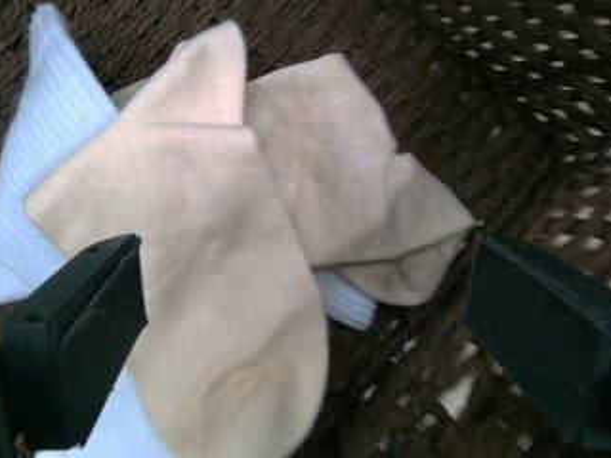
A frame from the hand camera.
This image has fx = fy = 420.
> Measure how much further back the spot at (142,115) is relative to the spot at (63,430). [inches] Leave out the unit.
2.7
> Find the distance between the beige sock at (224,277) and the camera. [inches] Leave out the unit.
6.1
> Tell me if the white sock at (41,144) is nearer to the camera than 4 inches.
No.
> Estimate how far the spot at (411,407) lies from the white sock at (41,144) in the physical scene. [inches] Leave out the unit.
6.4
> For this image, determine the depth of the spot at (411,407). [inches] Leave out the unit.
6.2
